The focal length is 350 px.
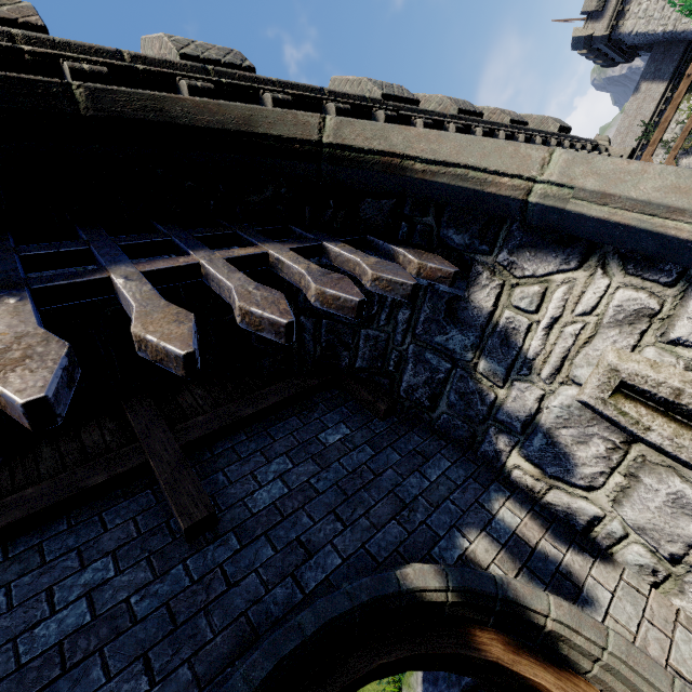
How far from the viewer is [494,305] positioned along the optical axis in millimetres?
2961

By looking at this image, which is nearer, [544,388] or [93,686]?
[93,686]

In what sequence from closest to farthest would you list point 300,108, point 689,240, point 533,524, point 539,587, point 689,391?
point 689,240 < point 689,391 < point 539,587 < point 533,524 < point 300,108

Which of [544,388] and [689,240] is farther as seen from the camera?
[544,388]

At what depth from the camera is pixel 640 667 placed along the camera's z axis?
2.08 metres

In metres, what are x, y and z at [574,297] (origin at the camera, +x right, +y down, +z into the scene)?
(1.67, -0.35, 2.53)

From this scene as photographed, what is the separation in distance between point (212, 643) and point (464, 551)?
1.91 metres

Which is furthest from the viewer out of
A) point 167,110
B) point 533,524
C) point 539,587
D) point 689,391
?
point 533,524

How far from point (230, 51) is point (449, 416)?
24.1ft

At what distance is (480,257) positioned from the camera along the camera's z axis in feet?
9.49

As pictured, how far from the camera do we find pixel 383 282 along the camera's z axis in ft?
7.85

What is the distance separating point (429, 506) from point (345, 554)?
88cm

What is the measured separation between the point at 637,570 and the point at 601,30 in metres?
49.8

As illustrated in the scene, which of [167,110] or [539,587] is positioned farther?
[539,587]

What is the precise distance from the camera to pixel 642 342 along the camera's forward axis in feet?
7.58

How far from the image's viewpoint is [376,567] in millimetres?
2623

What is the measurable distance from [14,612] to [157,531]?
83 centimetres

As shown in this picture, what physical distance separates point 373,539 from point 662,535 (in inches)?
84.4

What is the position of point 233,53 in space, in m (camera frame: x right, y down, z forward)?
(-2.04, -5.27, 6.23)

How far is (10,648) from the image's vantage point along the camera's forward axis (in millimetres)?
2031

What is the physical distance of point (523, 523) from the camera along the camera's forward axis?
10.0ft

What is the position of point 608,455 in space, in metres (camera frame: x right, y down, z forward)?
(2.03, 0.85, 2.68)

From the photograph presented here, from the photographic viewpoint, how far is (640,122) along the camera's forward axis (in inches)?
1394
